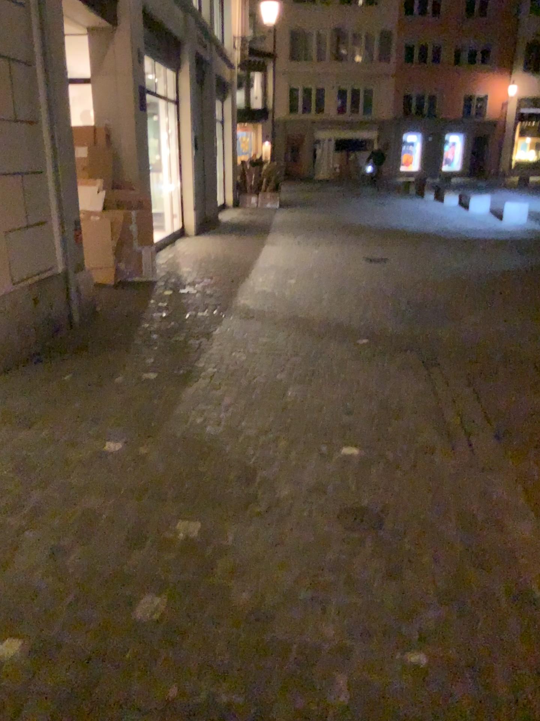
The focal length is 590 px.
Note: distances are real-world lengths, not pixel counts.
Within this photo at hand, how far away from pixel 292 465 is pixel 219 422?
605mm

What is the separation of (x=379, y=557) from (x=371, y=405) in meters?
1.48

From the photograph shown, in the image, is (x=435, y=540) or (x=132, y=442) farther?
(x=132, y=442)

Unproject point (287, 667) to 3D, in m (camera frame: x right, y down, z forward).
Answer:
(0.05, 0.90, 1.69)

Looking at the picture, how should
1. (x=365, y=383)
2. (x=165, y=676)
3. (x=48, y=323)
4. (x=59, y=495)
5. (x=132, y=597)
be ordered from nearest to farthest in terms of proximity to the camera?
(x=165, y=676), (x=132, y=597), (x=59, y=495), (x=365, y=383), (x=48, y=323)

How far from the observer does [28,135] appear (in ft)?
13.4

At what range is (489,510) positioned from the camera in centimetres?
249

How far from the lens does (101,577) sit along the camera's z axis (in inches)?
79.3

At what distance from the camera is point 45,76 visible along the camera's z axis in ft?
13.8

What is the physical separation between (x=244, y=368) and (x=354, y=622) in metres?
2.38

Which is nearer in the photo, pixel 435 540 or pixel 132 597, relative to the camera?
pixel 132 597

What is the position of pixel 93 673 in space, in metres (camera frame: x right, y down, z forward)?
(-0.49, 0.89, 1.65)

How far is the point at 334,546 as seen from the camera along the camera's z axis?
2221 mm

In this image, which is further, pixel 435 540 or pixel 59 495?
pixel 59 495

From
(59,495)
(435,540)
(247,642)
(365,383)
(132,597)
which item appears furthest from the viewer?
(365,383)

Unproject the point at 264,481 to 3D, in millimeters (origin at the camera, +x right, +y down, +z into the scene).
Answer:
(-20, 579, 2664)

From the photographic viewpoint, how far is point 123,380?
12.6ft

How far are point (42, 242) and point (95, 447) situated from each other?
2078 mm

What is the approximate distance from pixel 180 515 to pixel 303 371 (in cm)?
186

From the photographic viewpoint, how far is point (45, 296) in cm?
441

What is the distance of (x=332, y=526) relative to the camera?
7.69 ft

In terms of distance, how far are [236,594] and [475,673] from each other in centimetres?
76

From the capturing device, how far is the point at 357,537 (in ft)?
7.46
